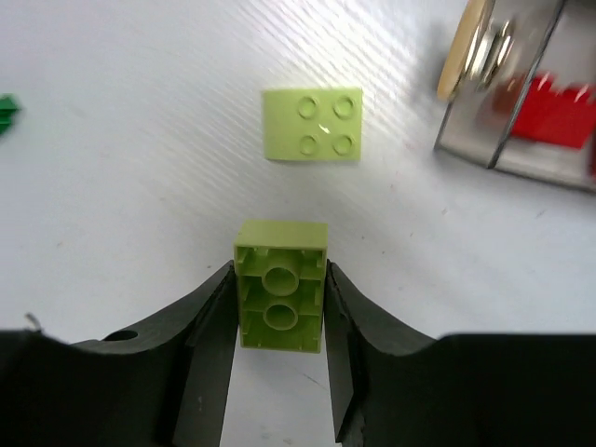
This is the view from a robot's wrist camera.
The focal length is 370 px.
Query: Please tell me the depth of the surface at 285,265 as seen from the camera.
Result: 0.123 metres
Query: Find the distance between the surface at 131,88 and the camera.
Result: 0.181 metres
Query: Quick one: depth of the surface at 216,412?
Result: 0.101 metres
Query: Give an estimate of the distance between the surface at 228,334 and the surface at 216,412.
Result: 0.024 metres
Query: Judging from the image, how far is the surface at 285,265 from the surface at 250,386?
Result: 0.140 metres
Query: How much greater is the camera distance to the surface at 32,141 than to the surface at 469,17?
Result: 0.065 metres
Query: Tell me which of the surface at 228,334 and the surface at 250,386 is more distant from the lens.
Result: the surface at 250,386
